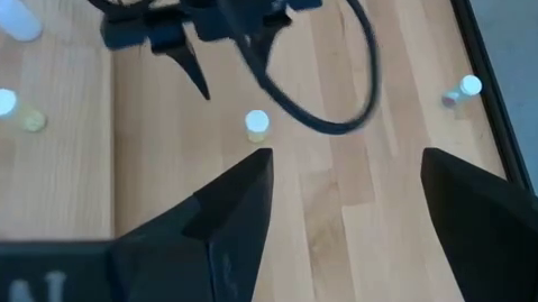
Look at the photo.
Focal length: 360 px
The along-axis distance from the fingertips to the small yellowish medicine bottle at (3,107) works out to 21 cm.
With respect to the fingers, the small yellowish medicine bottle at (3,107) is located on the left.
